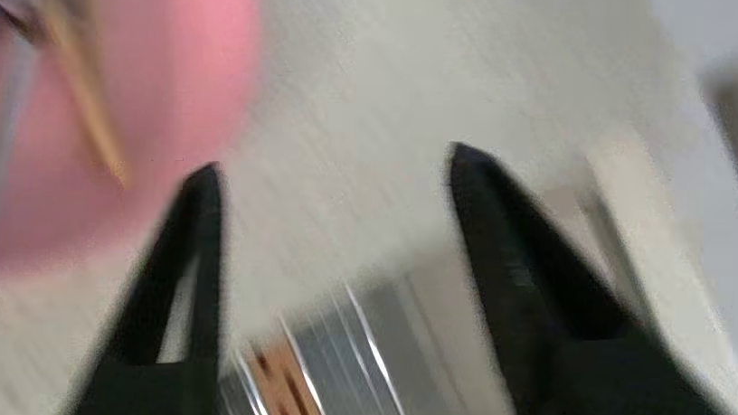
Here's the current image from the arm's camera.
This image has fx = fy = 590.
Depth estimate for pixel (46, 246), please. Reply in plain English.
The distance from the camera to pixel (46, 246) comes out to 0.178 m.
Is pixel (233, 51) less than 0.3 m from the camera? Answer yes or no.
yes
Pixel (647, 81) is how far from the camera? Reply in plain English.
The camera sees pixel (647, 81) at a depth of 0.421 m.
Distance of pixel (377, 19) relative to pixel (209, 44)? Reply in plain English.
The actual distance between pixel (209, 44) and pixel (377, 19) is close to 0.108 m.
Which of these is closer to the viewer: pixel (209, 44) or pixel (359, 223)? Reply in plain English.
The nearer to the camera, of pixel (209, 44) and pixel (359, 223), is pixel (209, 44).
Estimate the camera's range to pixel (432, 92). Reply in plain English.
The distance from the camera to pixel (432, 92) is 0.307 m.
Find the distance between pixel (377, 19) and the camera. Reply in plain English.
The distance from the camera to pixel (377, 19) comes out to 0.298 m.
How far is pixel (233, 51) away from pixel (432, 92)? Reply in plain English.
The real-world distance between pixel (233, 51) and pixel (432, 92) is approximately 0.124 m.
